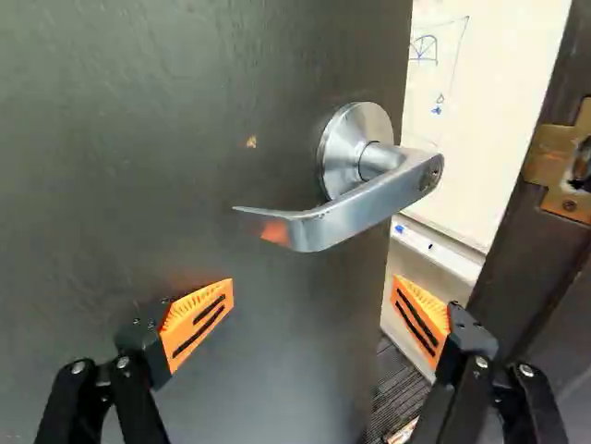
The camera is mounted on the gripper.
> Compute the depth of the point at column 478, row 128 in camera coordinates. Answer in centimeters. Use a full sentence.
The point at column 478, row 128 is at a depth of 44.3 cm.
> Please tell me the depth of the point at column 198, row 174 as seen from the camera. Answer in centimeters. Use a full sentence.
The distance from the camera to the point at column 198, row 174 is 16.8 cm.
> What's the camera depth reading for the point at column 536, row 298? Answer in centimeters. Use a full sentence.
The scene depth at the point at column 536, row 298 is 16.1 cm.
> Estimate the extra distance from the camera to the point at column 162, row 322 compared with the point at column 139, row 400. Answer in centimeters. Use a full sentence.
Along the optical axis, the point at column 162, row 322 is offset behind the point at column 139, row 400 by 3.1 cm.
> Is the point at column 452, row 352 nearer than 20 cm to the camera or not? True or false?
true
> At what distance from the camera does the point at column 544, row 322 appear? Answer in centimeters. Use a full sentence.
The point at column 544, row 322 lies at roughly 15.9 cm from the camera.
